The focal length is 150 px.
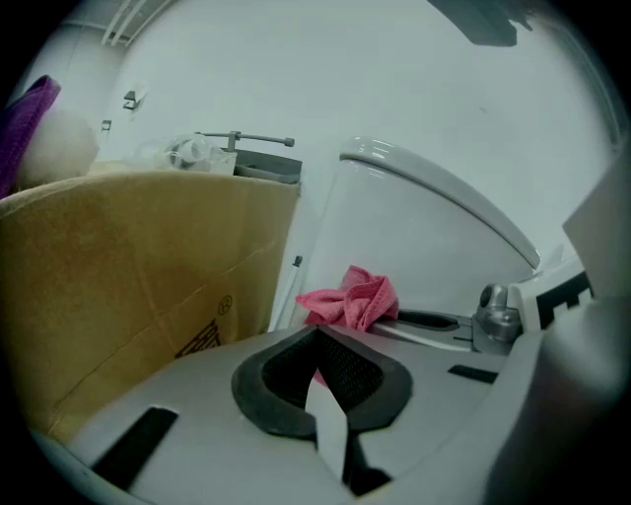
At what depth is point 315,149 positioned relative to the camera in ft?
1.022

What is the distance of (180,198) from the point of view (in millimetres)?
87

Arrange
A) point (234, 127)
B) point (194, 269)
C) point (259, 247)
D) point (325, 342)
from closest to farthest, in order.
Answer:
point (325, 342) → point (194, 269) → point (259, 247) → point (234, 127)

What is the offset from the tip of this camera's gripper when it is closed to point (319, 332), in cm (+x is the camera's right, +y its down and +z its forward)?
(-0.5, 0.5, -1.2)

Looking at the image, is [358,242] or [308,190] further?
[308,190]

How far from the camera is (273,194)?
22.9 centimetres

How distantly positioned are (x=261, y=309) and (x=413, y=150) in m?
0.550

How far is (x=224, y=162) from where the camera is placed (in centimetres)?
22.3

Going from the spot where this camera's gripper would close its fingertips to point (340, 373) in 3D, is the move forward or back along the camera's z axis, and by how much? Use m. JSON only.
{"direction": "back", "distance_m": 0.035}

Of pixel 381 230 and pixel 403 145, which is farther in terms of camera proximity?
pixel 403 145

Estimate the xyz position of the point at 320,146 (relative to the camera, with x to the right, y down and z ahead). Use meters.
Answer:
(0.012, -0.248, 0.306)

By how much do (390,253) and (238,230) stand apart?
0.184 m

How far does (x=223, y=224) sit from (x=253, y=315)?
268mm

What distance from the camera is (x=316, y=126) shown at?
291 mm

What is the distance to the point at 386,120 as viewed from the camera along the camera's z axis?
0.252 meters

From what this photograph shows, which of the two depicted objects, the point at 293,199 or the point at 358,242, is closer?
the point at 358,242

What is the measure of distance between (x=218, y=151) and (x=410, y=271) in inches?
13.41

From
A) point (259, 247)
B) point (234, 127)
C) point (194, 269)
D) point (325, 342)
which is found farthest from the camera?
point (234, 127)

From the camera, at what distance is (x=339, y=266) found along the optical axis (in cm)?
16.4

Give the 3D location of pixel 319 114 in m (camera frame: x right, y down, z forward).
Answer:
(0.009, -0.326, 0.279)

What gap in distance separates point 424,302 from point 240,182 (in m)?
0.254

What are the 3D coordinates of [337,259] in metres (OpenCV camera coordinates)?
(0.024, 0.009, 0.162)

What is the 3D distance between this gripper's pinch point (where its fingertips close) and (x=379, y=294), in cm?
4.8

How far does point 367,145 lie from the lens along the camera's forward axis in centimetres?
11.4

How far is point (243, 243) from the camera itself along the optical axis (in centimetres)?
20.3

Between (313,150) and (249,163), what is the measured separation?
0.570ft

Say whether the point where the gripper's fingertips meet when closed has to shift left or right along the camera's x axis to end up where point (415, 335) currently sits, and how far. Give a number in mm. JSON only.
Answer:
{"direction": "right", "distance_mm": 58}
